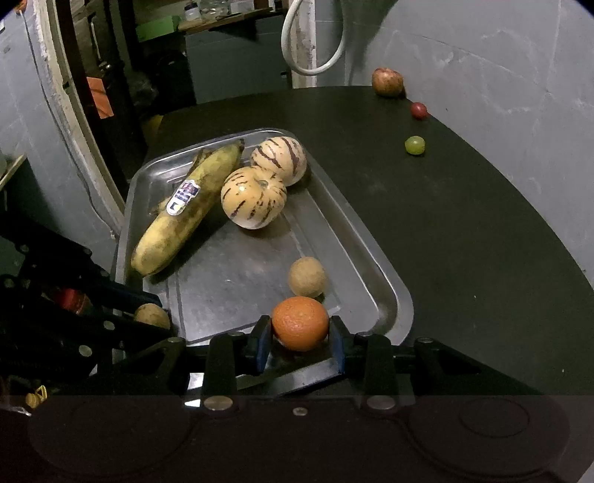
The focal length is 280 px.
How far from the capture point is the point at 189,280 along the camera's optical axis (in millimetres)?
201

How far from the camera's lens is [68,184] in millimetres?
662

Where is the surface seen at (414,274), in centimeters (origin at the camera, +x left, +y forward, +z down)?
(-8.7, 20.1, 1.4)

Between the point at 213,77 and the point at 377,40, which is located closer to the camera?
the point at 377,40

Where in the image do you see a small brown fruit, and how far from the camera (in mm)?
(307, 277), 175 mm

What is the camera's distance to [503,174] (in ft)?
0.97

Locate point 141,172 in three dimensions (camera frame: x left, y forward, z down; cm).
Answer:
(19.1, 28.5, -10.0)

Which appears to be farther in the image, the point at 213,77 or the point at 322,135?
the point at 213,77

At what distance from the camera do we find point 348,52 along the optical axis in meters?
0.61

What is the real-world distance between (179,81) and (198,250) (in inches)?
61.60

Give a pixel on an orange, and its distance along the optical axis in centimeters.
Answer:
(300, 323), 13.3 centimeters

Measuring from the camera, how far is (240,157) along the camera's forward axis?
211mm

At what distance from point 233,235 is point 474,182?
279mm

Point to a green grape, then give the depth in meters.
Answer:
(415, 145), 0.298 meters

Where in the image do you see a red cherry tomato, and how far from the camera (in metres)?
[418, 110], 0.372 metres

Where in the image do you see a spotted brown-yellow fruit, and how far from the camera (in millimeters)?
(151,316), 156 millimeters

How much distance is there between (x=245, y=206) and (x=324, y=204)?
77 mm

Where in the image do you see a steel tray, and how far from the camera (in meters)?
(375, 271), 0.190 meters

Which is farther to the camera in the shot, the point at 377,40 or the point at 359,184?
the point at 377,40

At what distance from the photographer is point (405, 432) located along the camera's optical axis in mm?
44

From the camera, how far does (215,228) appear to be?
236 mm

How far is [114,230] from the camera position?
0.87 meters

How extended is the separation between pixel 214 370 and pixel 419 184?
273 millimetres
